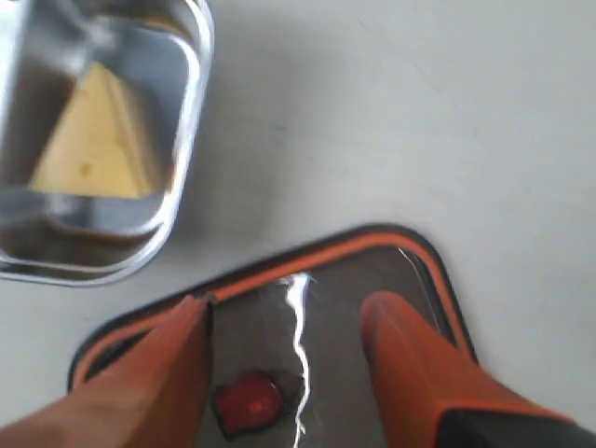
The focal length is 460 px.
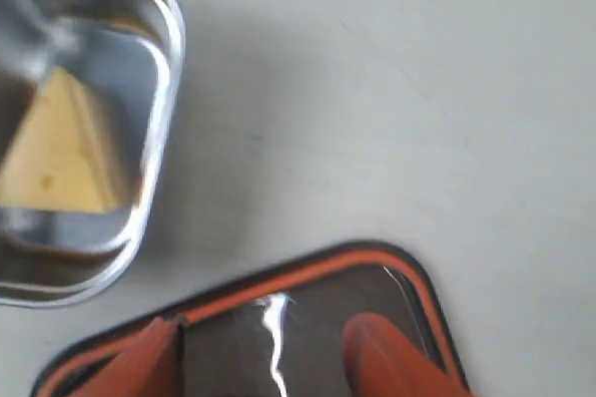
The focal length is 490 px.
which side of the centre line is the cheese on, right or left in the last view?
left
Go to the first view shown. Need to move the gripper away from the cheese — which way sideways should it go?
right
